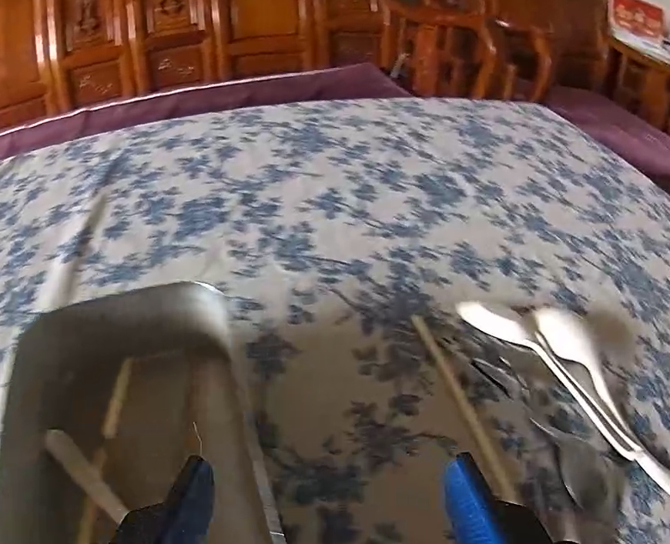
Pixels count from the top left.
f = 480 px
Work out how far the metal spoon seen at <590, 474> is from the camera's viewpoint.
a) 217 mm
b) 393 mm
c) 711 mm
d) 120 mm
a
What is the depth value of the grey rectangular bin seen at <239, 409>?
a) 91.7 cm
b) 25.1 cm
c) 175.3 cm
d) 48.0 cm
b
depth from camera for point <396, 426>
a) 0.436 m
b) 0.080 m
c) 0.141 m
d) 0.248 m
d
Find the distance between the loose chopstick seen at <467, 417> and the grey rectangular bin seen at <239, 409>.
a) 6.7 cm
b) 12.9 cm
b
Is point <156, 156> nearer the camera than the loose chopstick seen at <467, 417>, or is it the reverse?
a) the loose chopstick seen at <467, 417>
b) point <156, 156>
a
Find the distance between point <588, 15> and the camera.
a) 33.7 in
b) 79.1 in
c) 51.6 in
c
